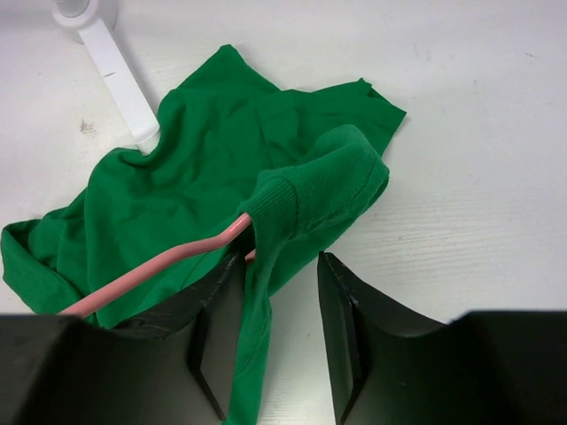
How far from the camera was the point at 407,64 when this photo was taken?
329mm

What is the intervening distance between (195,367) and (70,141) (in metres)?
0.377

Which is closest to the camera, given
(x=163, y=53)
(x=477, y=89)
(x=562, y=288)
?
(x=562, y=288)

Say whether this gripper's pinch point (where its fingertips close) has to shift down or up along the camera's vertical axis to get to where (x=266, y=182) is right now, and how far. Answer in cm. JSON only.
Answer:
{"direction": "up", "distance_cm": 3.3}

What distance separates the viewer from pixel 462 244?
30.0 centimetres

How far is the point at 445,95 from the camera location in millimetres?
320

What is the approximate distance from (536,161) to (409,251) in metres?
0.135

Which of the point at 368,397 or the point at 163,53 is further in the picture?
the point at 163,53

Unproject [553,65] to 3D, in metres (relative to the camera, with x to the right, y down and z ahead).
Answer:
(0.246, -0.131, 0.311)

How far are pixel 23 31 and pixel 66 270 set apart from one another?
0.290 metres

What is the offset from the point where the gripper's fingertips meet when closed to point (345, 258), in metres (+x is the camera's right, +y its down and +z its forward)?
(0.058, 0.021, 0.163)

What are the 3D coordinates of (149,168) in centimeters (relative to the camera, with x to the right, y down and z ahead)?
(-12.4, -4.0, 32.8)

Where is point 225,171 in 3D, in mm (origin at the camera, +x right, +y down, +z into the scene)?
(-52, -37, 328)

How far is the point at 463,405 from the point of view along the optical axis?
3.6 cm

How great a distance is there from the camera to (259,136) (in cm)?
32.7

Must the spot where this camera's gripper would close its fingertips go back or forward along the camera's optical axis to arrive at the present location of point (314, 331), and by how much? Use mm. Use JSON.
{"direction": "forward", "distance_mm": 158}

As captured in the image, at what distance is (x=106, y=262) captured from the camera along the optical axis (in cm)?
30.9

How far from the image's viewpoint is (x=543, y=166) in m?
0.300

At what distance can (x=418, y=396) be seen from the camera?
0.047 metres

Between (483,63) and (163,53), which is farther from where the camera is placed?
(163,53)

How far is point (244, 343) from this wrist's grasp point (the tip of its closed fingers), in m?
0.061

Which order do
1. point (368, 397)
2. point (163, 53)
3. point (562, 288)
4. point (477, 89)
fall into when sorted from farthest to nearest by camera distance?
point (163, 53), point (477, 89), point (562, 288), point (368, 397)

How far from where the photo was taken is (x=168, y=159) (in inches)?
12.97

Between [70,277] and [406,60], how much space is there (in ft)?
1.213

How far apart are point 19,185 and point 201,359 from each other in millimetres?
397

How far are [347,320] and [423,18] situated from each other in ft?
1.154

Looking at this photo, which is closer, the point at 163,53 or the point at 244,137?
the point at 244,137
